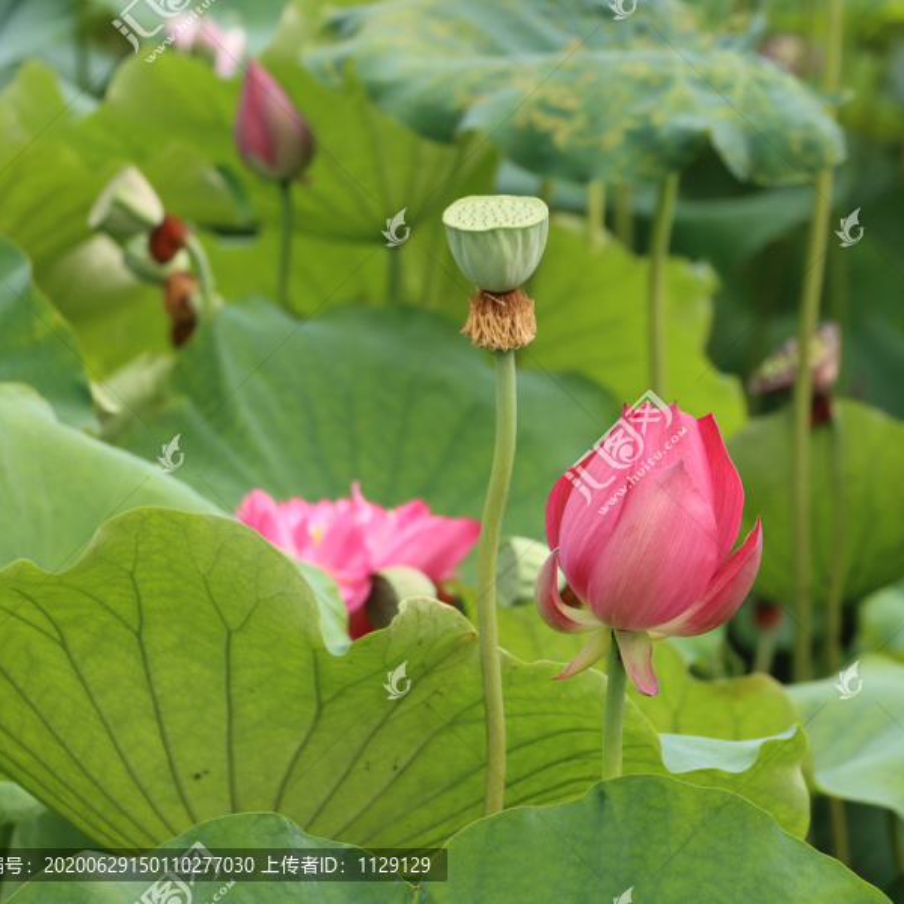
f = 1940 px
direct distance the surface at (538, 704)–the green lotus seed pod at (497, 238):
12.1 in
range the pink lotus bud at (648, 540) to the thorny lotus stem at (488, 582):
3.4 in
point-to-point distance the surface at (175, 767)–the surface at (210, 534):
6.3 in
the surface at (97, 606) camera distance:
41.1 in
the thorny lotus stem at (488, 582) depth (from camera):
38.1 in
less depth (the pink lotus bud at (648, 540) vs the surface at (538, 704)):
the pink lotus bud at (648, 540)
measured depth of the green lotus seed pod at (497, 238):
35.7 in
